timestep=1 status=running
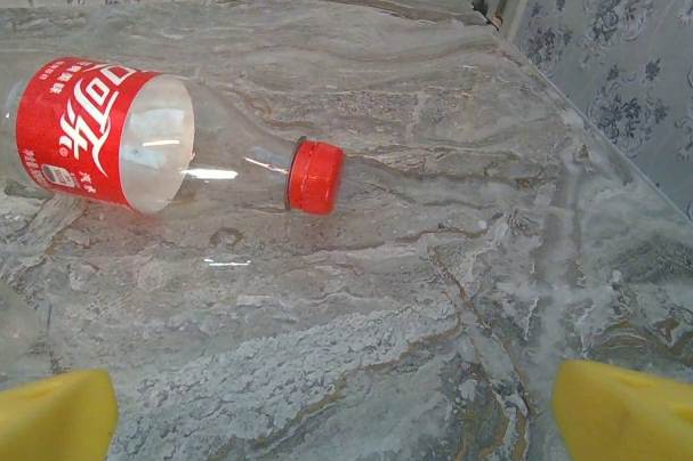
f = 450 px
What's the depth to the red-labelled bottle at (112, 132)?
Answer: Approximately 16.8 cm.
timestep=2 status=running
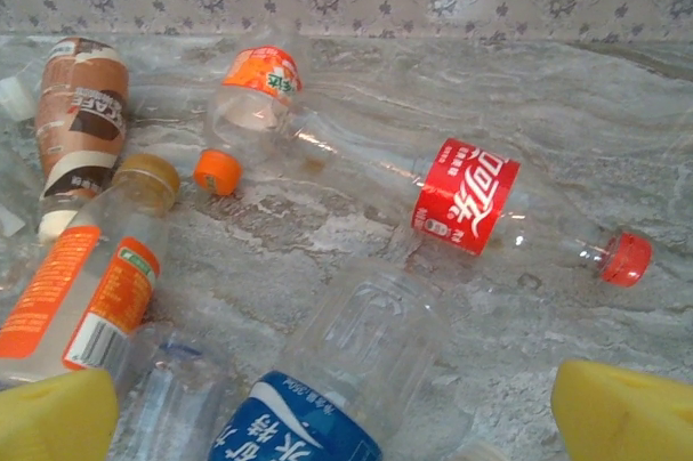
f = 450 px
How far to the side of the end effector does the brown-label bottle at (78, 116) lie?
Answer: Just about 17.2 cm to the left.
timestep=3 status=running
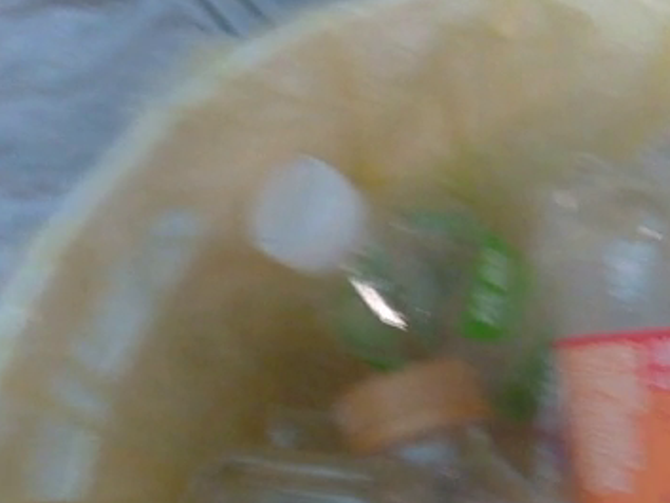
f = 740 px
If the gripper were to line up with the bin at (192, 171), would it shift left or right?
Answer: My answer: left.
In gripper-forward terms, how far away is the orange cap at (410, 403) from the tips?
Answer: Approx. 9.0 cm.
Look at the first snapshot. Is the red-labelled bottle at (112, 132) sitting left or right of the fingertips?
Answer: That's left.
